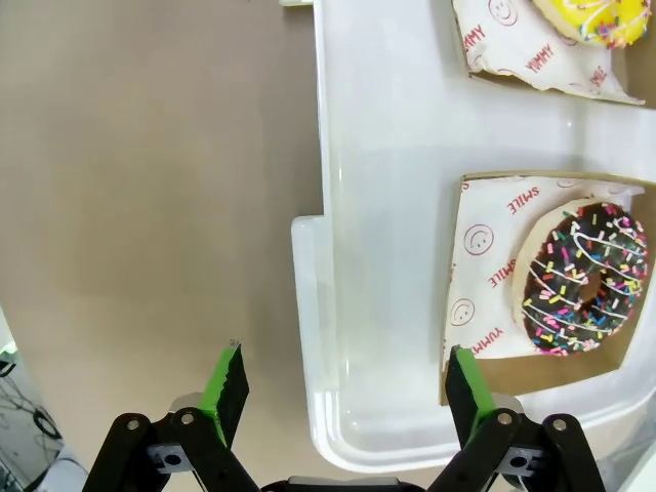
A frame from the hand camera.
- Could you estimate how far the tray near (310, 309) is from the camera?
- It's roughly 19.3 centimetres from the lens.
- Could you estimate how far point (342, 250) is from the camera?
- It's roughly 19.2 centimetres from the lens.
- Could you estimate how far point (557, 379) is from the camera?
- It's roughly 20.3 centimetres from the lens.
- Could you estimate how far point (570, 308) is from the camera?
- It's roughly 16.7 centimetres from the lens.
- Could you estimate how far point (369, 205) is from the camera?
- It's roughly 18.6 centimetres from the lens.
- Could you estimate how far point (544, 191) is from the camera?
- It's roughly 18.1 centimetres from the lens.
